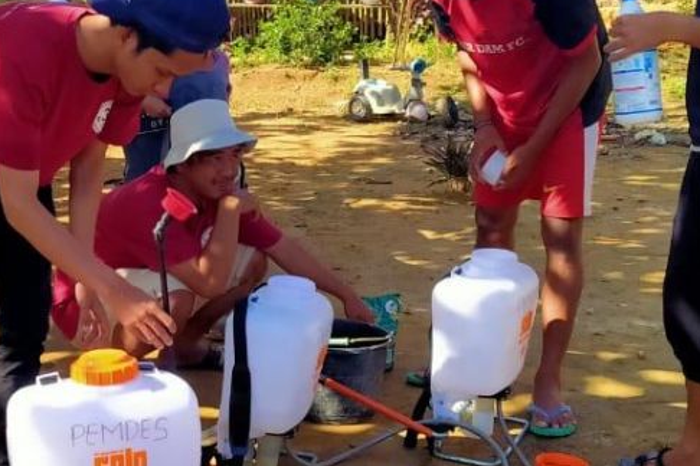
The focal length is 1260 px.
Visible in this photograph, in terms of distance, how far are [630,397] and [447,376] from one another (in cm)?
98

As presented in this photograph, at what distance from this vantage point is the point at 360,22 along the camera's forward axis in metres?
12.5

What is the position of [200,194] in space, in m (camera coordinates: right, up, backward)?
(-0.45, 0.11, -3.75)

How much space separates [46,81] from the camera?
263cm

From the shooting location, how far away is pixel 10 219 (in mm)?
2613

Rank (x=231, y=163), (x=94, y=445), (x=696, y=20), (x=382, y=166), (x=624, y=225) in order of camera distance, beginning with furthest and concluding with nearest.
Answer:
(x=382, y=166)
(x=624, y=225)
(x=231, y=163)
(x=696, y=20)
(x=94, y=445)

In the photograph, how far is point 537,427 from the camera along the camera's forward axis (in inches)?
156

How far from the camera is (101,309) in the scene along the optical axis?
3155 mm

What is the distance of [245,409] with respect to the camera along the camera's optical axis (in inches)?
127

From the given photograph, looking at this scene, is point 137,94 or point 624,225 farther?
point 624,225

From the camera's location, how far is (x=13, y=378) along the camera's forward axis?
302cm

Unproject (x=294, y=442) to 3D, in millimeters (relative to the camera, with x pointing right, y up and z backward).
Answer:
(-171, -627, -3821)

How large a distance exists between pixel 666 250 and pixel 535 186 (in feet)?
8.09

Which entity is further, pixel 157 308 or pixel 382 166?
pixel 382 166

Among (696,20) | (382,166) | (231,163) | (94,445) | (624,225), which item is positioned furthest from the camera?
(382,166)

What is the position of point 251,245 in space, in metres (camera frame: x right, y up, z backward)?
(-0.32, -0.04, -4.01)

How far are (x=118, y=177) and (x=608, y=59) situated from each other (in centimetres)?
454

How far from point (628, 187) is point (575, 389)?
3368 millimetres

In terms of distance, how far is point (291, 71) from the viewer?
11.5 metres

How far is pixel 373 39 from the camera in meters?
12.5

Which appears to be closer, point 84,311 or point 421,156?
point 84,311

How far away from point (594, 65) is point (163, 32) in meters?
1.65

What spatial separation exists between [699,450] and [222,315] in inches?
59.1
